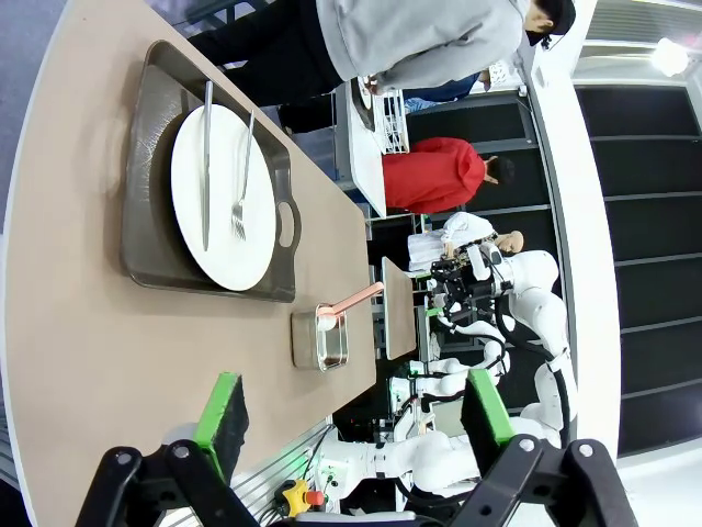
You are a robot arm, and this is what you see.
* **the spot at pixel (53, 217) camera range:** 27 cm
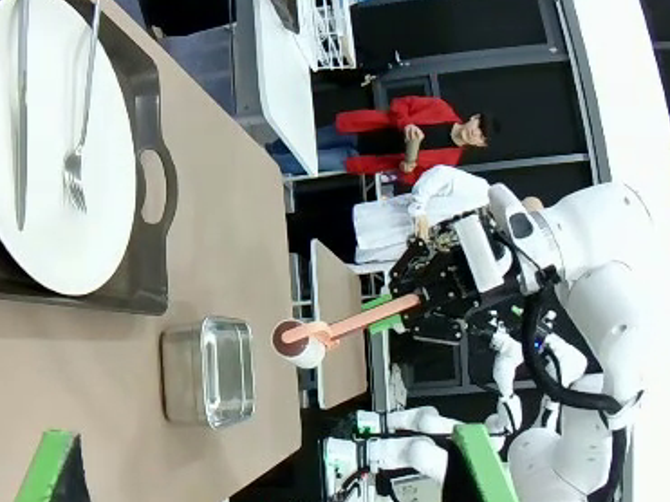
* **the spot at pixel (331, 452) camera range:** 217 cm
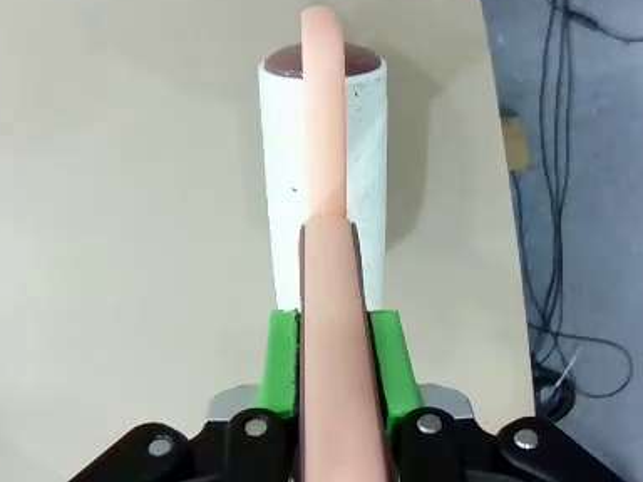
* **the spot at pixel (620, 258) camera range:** 127 cm
